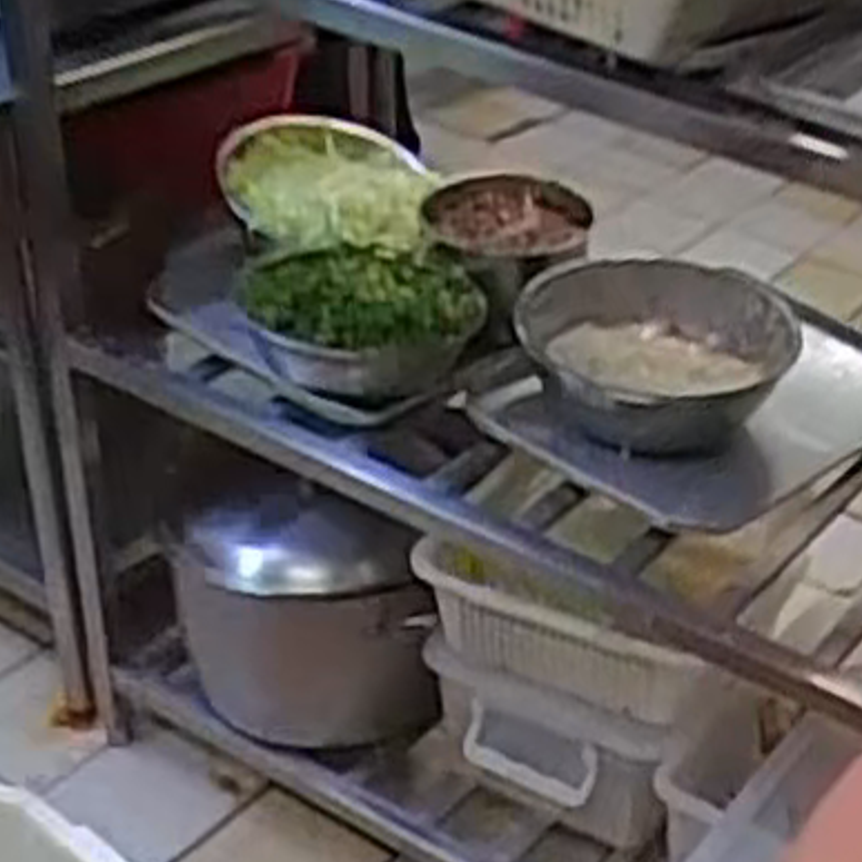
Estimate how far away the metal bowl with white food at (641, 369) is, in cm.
153.5
